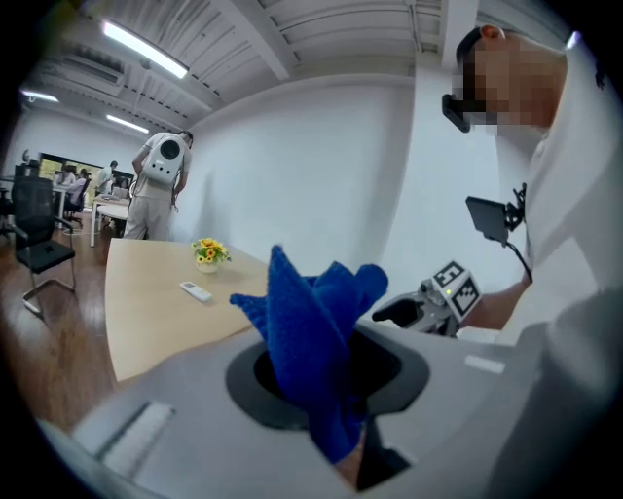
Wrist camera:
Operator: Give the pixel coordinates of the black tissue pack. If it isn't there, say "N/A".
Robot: N/A
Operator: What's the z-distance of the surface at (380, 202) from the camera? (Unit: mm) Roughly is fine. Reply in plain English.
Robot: It's roughly 853mm from the lens.
